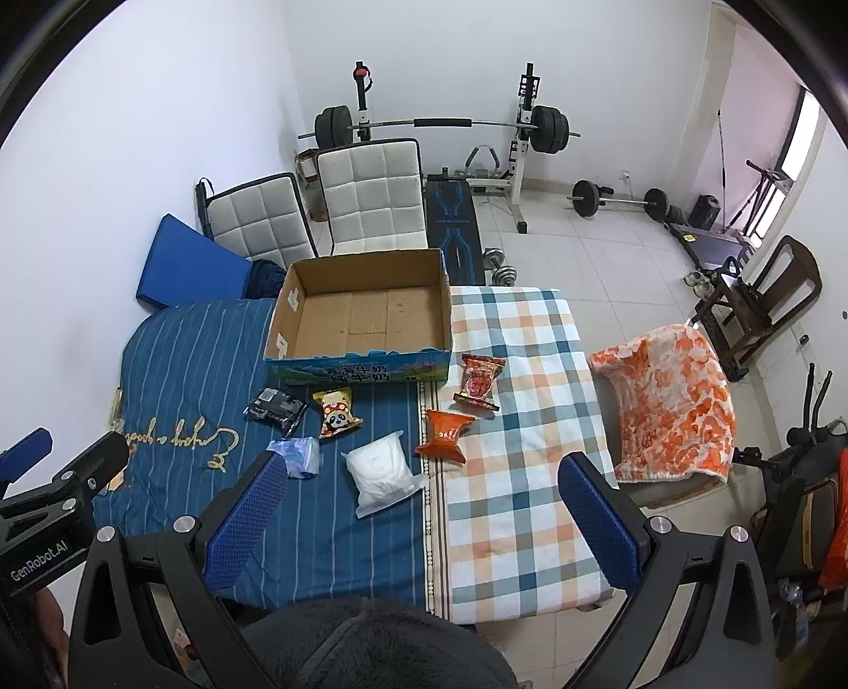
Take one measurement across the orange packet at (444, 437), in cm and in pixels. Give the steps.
True size ~ 8.4 cm
Edges: (440, 459), (449, 413)
Size in pixels = sqrt((449 - 440)**2 + (459 - 413)**2) = 47 px
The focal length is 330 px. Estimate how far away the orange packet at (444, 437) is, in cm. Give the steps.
Distance = focal length * true size / size in pixels = 330 * 8.4 / 47 = 59.0 cm
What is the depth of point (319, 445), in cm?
58.3
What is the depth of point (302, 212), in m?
1.125
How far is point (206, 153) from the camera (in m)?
0.912
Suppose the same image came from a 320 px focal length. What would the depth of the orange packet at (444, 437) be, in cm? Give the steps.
Distance = focal length * true size / size in pixels = 320 * 8.4 / 47 = 57.2 cm
